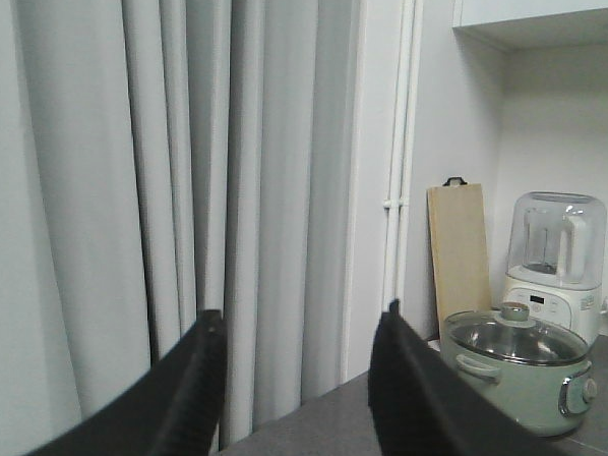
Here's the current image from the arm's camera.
- Find the distance between the point at (148,178) and the point at (464,161). In mm, please.
- 906 millimeters
- Between the point at (47,165) and the point at (177,235), which is nearer the lens?
- the point at (47,165)
- How far away from the viewer does the point at (217,148) sit in mm?
- 711 millimeters
- Find out if the point at (368,317) is farther than 1700 millimeters from the camera
- no
